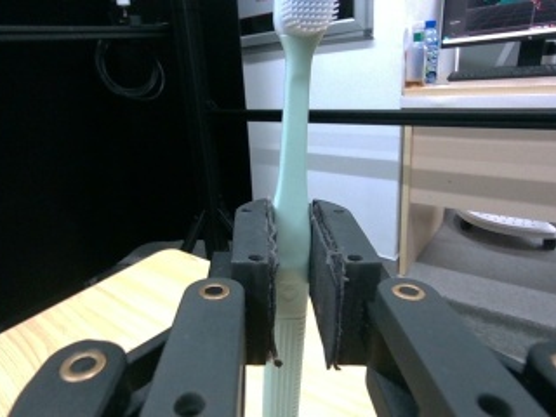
Q1. I'm wondering how far the point at [77, 256] is from the toothbrush at [291, 174].
A1. About 140 centimetres

Q2. Which is nearer to us in this shot, the point at [167, 226] or the toothbrush at [291, 174]?
A2. The toothbrush at [291, 174]

Q3. The point at [77, 256] — depth?
A3. About 129 centimetres

Q4. Please identify which of the point at [56, 317] and the point at [407, 240] is nearest the camera.
A4. The point at [56, 317]

Q5. How far into the scene is the point at [101, 153], counting from the camera?
A5. About 131 centimetres

Q6. How much distance lies between the point at [125, 129] and the point at [167, 226], point to point?
A6. About 44 centimetres

